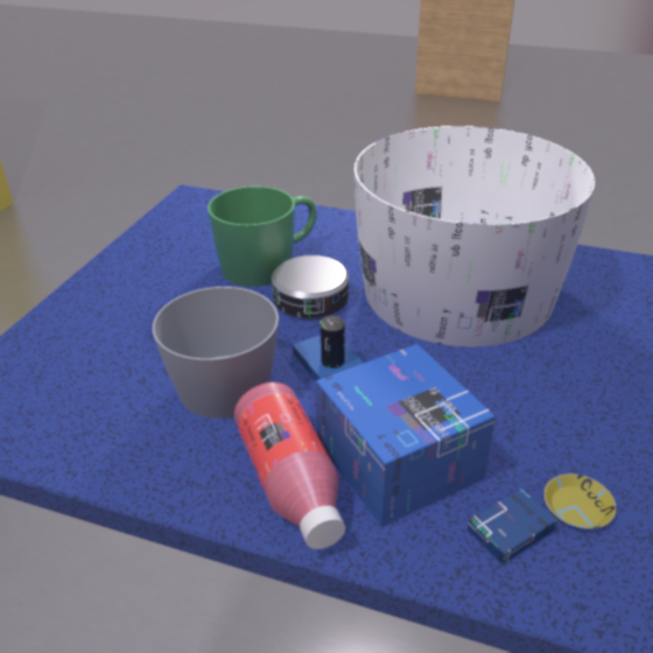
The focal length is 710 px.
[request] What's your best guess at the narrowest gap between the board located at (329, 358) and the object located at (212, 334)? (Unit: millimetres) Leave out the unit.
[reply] 35
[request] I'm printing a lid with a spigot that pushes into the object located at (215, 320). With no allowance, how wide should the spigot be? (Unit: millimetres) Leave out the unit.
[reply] 108
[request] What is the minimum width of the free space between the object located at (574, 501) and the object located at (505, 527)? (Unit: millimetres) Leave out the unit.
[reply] 6
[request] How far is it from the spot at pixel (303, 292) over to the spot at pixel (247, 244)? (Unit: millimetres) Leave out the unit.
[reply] 89
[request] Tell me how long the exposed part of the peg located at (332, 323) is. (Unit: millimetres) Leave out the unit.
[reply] 45
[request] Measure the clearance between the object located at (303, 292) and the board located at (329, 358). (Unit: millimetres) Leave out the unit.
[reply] 36
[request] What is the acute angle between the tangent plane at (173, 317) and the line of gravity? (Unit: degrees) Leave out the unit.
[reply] 7
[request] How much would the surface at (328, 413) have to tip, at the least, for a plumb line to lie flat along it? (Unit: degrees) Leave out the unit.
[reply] 0
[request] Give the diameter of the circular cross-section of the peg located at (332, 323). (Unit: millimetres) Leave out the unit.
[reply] 24
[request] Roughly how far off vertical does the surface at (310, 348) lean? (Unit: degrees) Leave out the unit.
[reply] 90
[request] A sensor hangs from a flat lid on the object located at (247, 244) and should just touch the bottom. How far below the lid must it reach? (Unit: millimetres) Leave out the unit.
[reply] 82
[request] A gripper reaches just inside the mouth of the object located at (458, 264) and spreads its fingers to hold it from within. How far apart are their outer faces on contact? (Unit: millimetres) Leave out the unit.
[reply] 237
